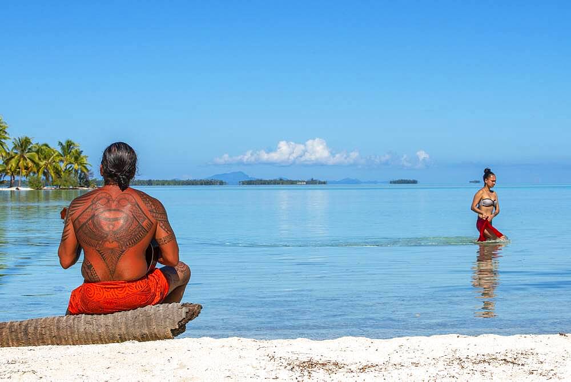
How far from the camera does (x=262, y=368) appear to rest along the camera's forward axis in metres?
5.24

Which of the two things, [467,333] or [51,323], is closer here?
[51,323]

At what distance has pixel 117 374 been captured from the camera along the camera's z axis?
5.07m

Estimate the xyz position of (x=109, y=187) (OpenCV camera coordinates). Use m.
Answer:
(-1.50, -0.03, 5.81)

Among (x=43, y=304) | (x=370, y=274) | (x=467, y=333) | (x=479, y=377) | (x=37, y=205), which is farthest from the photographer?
(x=37, y=205)

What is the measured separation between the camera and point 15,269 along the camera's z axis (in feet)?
43.9

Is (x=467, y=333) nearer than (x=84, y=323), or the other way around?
(x=84, y=323)

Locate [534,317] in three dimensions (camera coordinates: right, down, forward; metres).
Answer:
(3.07, 1.55, 8.38)

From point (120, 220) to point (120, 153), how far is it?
56 centimetres

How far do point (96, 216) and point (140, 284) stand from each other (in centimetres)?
72

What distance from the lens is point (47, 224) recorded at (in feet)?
89.9

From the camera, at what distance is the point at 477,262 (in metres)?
14.4

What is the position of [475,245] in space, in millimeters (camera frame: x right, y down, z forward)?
(5192, 1495, 18578)

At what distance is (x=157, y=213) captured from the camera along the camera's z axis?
19.1ft

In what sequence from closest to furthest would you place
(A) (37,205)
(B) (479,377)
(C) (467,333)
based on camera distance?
(B) (479,377) → (C) (467,333) → (A) (37,205)

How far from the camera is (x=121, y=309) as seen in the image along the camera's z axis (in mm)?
5977

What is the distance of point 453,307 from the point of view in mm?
9039

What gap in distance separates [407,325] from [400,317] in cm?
47

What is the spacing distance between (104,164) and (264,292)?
5.38 meters

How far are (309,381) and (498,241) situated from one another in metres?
15.2

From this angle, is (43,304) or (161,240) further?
(43,304)

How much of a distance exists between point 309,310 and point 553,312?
3.10 meters

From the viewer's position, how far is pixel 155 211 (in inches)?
229
